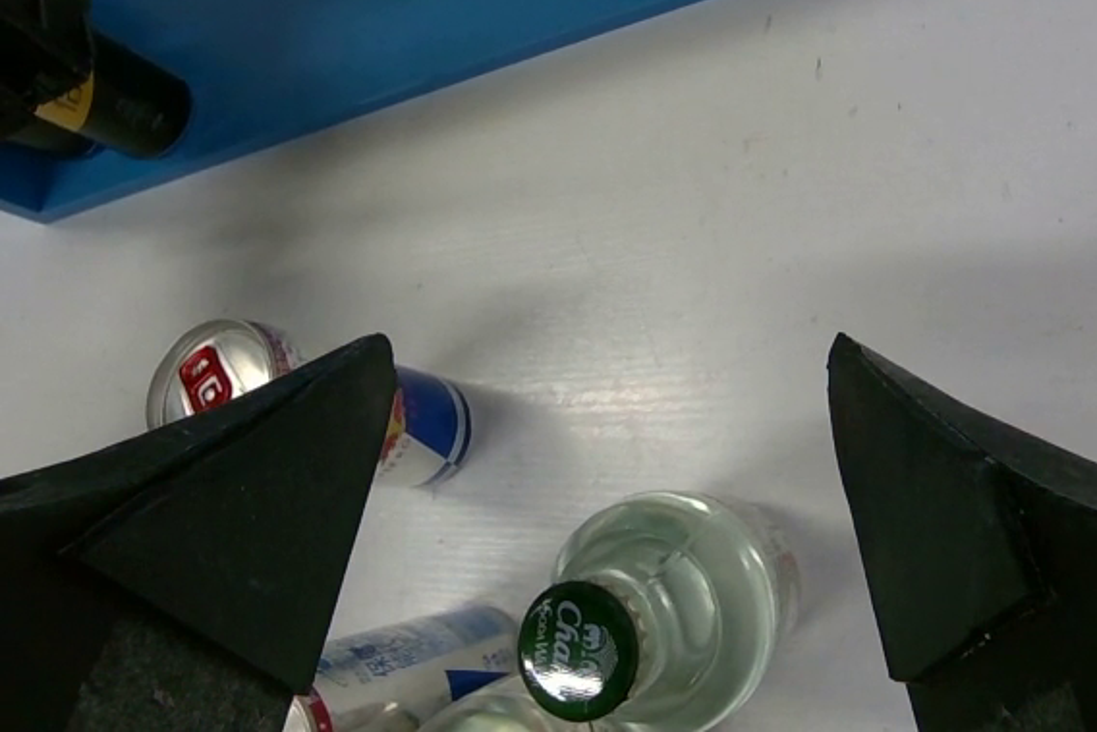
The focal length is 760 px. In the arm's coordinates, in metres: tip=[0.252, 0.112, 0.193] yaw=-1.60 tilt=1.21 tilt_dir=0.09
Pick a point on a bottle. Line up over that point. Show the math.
Bottle: pixel (715, 568)
Where the gripper would land: (765, 439)
Gap right in the picture ≈ 0.005 m (measured in the arm's xy plane; from this camera angle, the point appears left of the landing spot)
Gap up in the picture ≈ -0.042 m
Picture right, in the arm's axes = (cos(yaw), sin(yaw)) = (cos(-1.60), sin(-1.60)) = (-0.029, -1.000)
Picture up, in the arm's axes = (-sin(yaw), cos(yaw)) = (1.000, -0.029)
Move = gap right × picture right + gap up × picture up = 0.005 × (-0.029, -1.000) + (-0.042) × (1.000, -0.029) = (-0.042, -0.004) m
Goal = tip + move = (0.252, 0.112) + (-0.042, -0.004) = (0.210, 0.108) m
Distance to move = √((-0.042)² + (-0.004)²) = 0.042 m
Lined up to begin with (within 0.02 m)? 0.042 ≥ 0.02, so no
